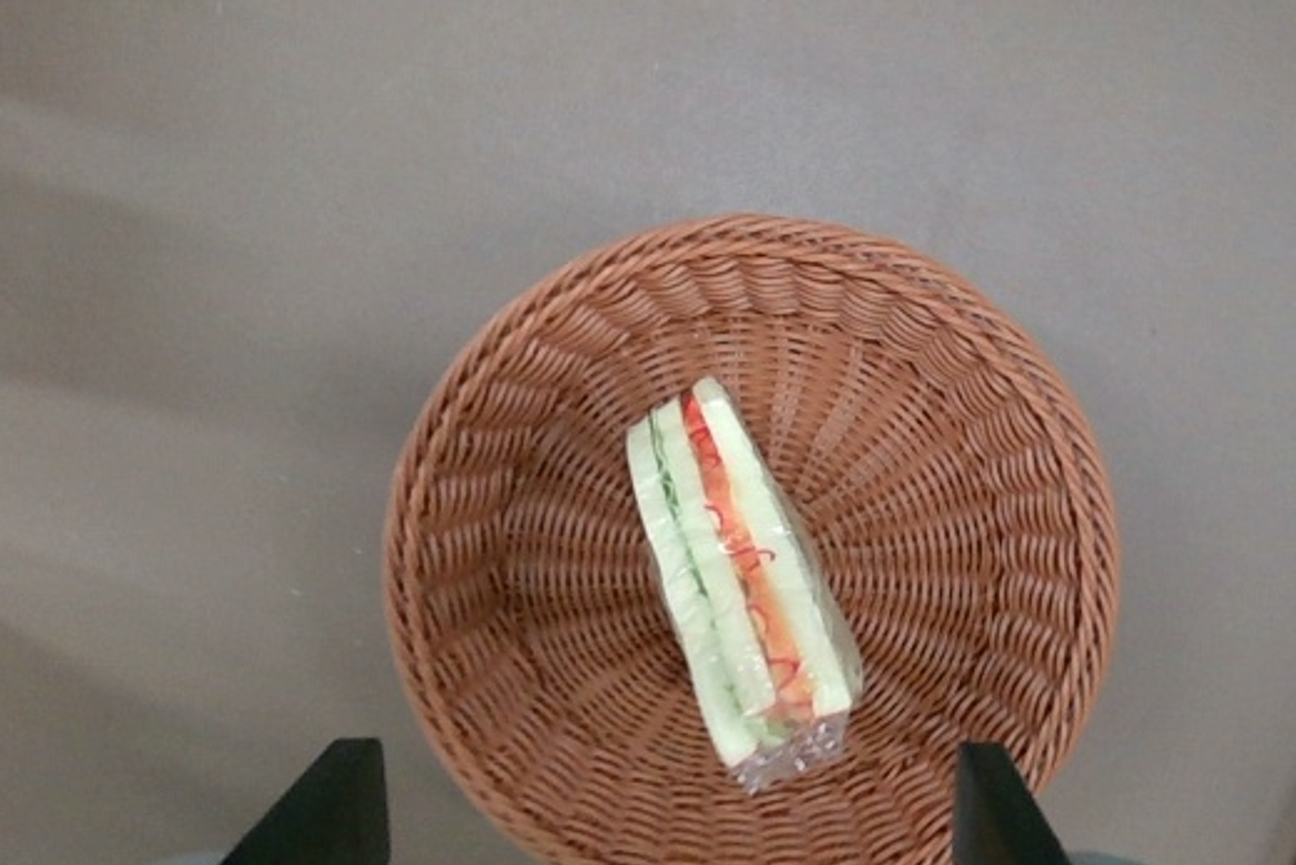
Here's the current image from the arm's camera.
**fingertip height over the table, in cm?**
~27.2 cm

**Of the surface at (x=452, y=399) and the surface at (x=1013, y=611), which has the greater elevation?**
the surface at (x=452, y=399)

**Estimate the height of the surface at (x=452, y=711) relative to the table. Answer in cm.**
~4.9 cm

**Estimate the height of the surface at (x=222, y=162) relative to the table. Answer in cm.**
~0.0 cm

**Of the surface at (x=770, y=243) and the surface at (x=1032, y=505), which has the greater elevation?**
the surface at (x=770, y=243)

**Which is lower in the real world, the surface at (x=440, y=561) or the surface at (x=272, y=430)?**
the surface at (x=272, y=430)

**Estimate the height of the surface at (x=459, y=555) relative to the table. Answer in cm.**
~3.4 cm

